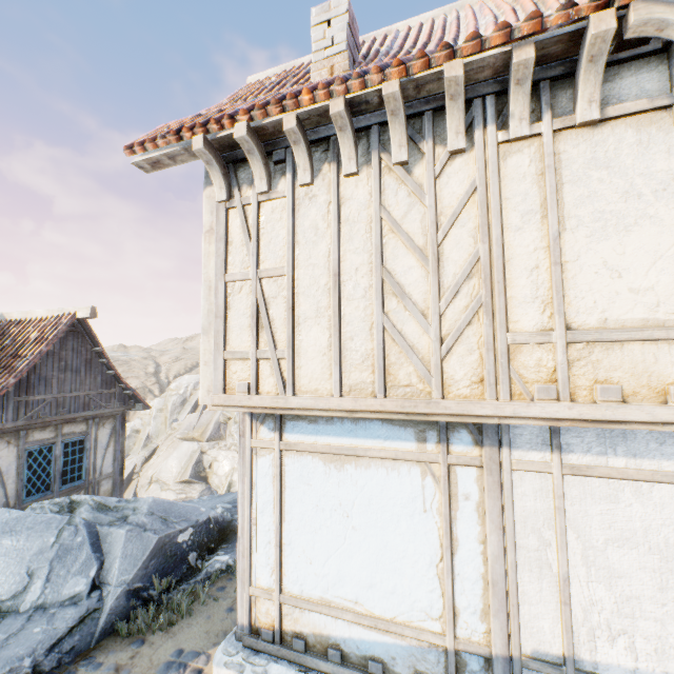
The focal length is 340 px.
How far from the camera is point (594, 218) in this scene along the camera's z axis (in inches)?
108

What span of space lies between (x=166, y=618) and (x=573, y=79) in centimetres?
897

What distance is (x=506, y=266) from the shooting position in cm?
294

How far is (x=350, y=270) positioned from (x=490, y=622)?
3738 mm

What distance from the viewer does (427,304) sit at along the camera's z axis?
3.15 meters

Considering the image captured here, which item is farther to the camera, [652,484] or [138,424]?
[138,424]

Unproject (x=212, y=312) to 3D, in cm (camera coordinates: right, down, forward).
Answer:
(-151, -30, 407)

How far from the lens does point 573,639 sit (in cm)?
306

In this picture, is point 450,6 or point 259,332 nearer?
point 259,332

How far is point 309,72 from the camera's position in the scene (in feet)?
17.5

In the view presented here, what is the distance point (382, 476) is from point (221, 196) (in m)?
3.73

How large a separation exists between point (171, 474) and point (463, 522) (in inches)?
1316

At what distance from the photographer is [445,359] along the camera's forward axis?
3059mm

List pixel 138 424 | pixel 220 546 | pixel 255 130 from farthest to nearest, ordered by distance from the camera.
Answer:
pixel 138 424 → pixel 220 546 → pixel 255 130

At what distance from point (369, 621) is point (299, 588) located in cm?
87

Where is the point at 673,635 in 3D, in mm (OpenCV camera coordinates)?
(2828, 2509, 2832)

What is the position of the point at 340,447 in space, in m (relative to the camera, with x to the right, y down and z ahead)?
(0.04, 1.28, 3.92)

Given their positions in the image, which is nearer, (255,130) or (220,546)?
(255,130)

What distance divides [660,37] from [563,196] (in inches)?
43.6

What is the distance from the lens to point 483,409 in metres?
2.88

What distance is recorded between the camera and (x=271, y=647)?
4031 millimetres

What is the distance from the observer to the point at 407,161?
326 centimetres

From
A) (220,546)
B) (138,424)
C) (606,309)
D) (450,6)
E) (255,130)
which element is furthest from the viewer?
(138,424)
